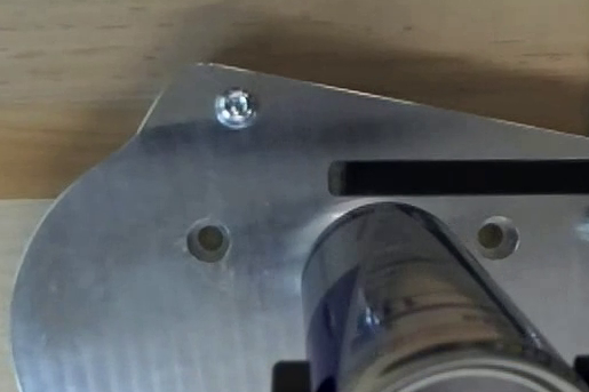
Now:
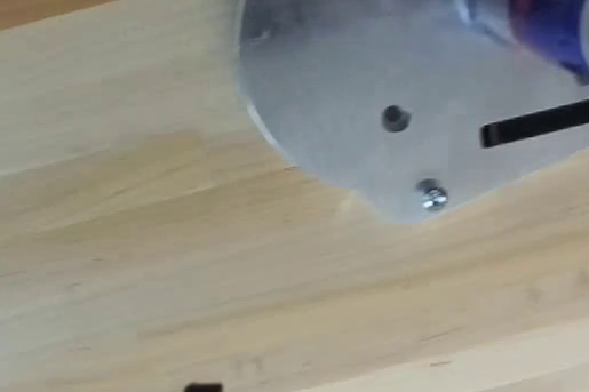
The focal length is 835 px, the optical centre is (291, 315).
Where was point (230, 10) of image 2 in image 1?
[19, 249]
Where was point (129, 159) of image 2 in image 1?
out of view
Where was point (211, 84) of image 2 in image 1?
out of view
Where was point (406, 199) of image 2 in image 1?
out of view
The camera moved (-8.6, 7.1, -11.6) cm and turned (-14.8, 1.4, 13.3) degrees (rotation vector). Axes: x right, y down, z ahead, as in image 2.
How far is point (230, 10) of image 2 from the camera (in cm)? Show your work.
Same point in image 1: (19, 249)
Lens distortion: small
Corrected for the turn = (19, 249) rotated by (14.8, -1.4, -13.3) degrees = (-51, 95)
Shift in x = -51 - 230 = -281 px
Pixels from centre = -51 - 291 = -342 px
Depth = (focal length * move right - pixels from centre * move ahead) / shift = (835 * (-8.6) - (-342) * (-11.6)) / (-281) = (-7181 - 3967.2) / (-281) = -11148.2 / (-281) = 39.7 cm
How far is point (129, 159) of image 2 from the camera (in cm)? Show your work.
Same point in image 1: out of view, so can't triangulate
Depth by eye ≈ 43.3 cm
